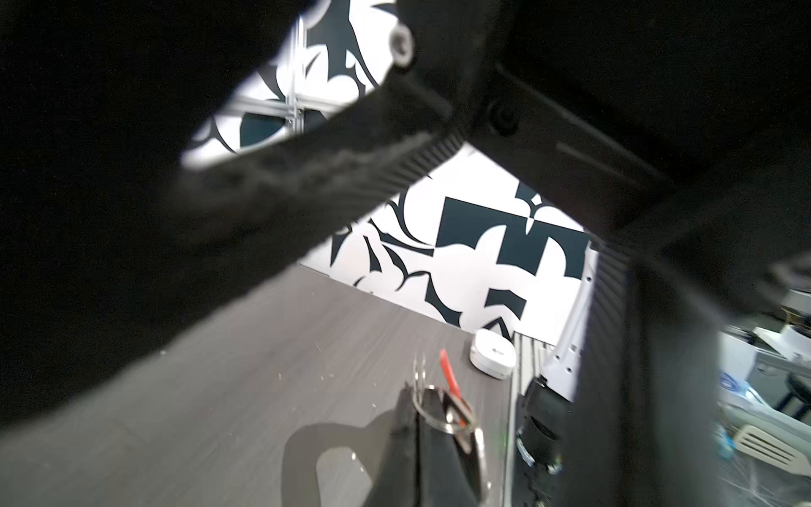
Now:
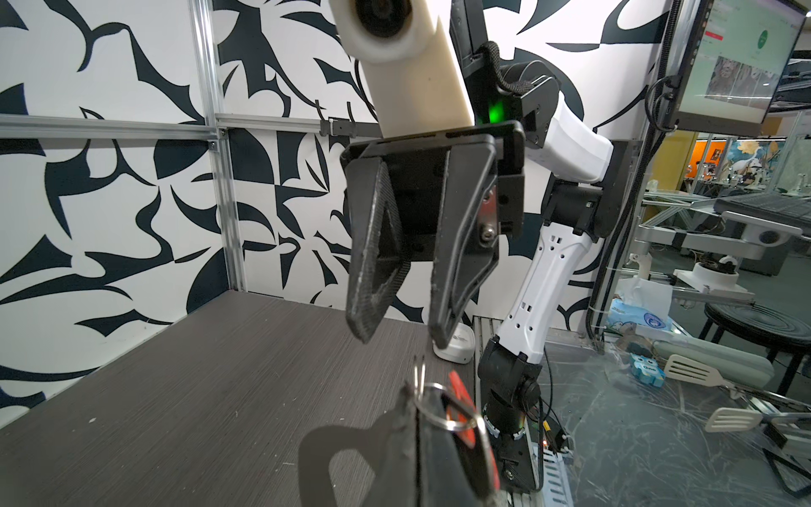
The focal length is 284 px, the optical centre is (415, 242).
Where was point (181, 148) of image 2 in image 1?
[263, 122]
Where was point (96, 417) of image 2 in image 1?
[166, 351]
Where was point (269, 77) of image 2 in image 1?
[349, 64]
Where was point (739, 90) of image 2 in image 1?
out of view
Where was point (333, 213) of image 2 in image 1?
[388, 203]
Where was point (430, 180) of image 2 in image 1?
moved
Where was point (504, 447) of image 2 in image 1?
[537, 477]
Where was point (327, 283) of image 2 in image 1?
[372, 269]
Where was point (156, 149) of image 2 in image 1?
[242, 121]
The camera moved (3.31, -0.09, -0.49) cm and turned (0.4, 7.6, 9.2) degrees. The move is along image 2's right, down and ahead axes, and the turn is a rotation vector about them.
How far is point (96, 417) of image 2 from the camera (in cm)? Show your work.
Same point in image 1: (166, 351)
Lens distortion: small, but non-square pixels can throw off triangulation
Depth by eye ≈ 45.4 cm
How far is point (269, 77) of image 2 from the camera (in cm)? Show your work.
Same point in image 1: (349, 64)
Lens distortion: small, but non-square pixels can throw off triangulation
Depth by eye ≈ 70.9 cm
